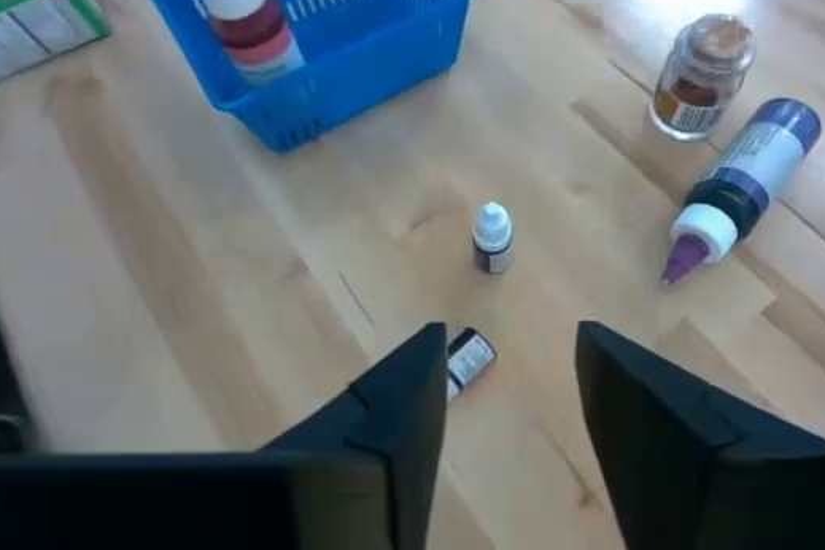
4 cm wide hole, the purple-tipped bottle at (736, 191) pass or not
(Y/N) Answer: Y
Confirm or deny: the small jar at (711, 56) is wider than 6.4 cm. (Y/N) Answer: N
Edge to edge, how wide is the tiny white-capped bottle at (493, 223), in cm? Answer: 1.8 cm
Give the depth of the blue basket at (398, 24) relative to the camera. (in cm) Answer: 26.5 cm
